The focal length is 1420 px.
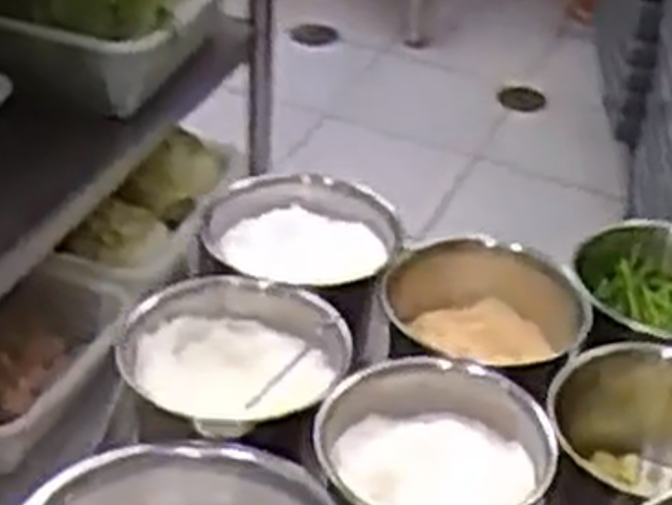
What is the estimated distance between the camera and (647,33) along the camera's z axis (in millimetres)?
2042

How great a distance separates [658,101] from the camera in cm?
181.9

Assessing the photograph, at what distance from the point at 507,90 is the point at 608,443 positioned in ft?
5.623

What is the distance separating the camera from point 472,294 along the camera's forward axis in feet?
2.874

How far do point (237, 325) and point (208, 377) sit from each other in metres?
0.035

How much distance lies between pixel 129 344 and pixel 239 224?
13.5 centimetres

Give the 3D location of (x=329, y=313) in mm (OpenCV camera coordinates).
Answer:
(-3, 35, 820)

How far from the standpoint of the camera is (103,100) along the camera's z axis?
5.600ft

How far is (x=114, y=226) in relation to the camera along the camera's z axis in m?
1.822

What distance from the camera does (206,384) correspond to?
838mm

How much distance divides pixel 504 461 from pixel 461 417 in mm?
40

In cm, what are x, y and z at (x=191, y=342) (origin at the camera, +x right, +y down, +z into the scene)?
(-8.2, 5.2, 82.6)

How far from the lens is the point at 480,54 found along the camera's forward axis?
2515mm

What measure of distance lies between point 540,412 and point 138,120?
107.6cm

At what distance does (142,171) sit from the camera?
1.866 metres

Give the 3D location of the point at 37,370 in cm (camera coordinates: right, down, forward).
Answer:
(-33.7, 13.4, 165.1)

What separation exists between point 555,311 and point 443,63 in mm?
1765

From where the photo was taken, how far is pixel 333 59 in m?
2.742
